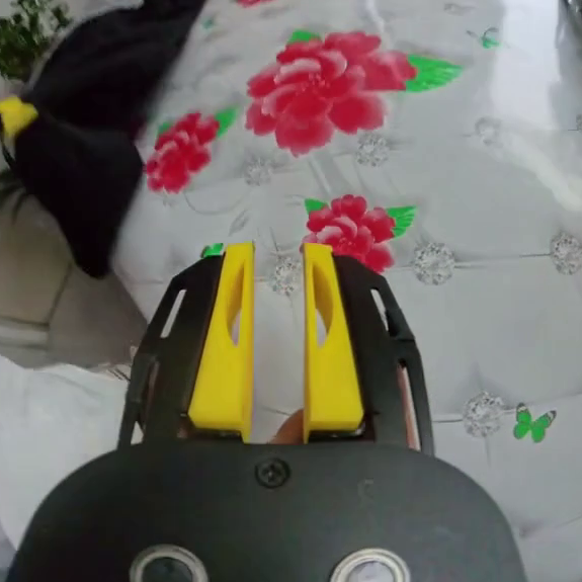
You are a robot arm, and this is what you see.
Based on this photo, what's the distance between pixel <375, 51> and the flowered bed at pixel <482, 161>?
17.7 cm.
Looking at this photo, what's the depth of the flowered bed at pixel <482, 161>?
18.7 cm.
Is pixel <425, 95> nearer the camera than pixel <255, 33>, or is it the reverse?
Pixel <425, 95>.
